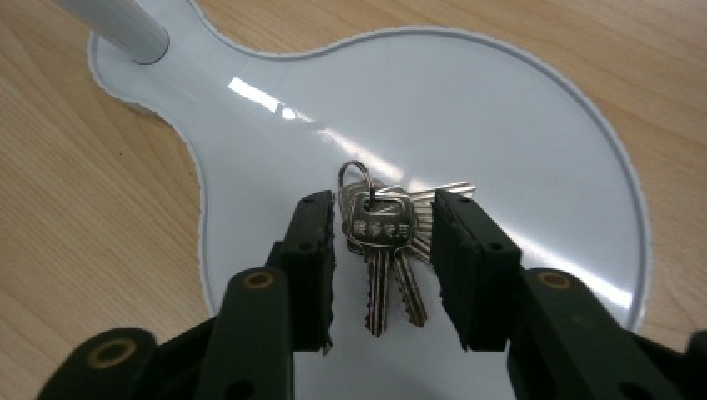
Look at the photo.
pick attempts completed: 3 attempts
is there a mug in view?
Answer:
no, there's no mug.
How far away does the surface at (x=135, y=89) sit from the point where this was shot in cm?
Answer:
It's roughly 16.2 cm from the lens.
whether the keys seen at (x=379, y=242) is farther from the viewer than the surface at (x=356, y=32)
Reply YES or NO.
Answer:
NO.
Calculate the distance from the surface at (x=135, y=89) to the keys seen at (x=379, y=242). Give it in cm.
Answer:
Roughly 12.9 cm in a straight line.
Based on this photo, what's the distance between the surface at (x=419, y=115) and the surface at (x=551, y=202) in cm?
Answer:
About 6.0 cm apart.
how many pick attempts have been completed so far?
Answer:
3 attempts have been completed.
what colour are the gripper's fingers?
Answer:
they're black.
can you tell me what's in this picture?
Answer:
a gripper is reaching toward a bunch of metal keys on a ring, lying on a smooth rounded base with a pole, on a wood-grain surface.
